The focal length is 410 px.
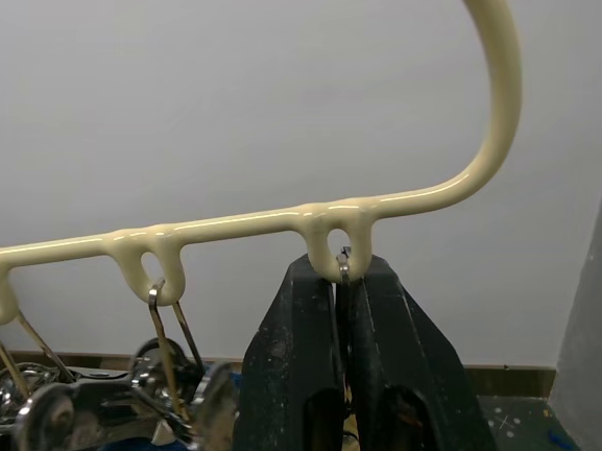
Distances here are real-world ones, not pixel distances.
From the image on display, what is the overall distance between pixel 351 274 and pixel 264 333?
21 mm

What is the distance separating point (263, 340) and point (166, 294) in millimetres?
31

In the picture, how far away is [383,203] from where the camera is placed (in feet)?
0.265

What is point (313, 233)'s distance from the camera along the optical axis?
0.081 metres

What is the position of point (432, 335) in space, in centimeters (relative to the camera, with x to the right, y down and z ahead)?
(2.2, 1.8, 6.8)

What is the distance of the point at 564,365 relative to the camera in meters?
0.891

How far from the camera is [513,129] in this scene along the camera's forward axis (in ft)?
0.225

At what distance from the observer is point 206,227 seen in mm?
88

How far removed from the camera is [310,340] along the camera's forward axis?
6.6 centimetres

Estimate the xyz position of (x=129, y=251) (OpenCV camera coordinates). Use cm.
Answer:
(-3.7, 0.5, 8.7)

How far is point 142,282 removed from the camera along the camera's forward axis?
0.292ft

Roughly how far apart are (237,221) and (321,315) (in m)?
0.029

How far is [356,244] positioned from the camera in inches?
3.18

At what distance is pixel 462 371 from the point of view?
64 mm

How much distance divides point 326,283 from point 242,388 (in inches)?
0.99

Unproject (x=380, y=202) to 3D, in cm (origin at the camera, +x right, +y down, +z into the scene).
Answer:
(1.6, -0.5, 8.1)
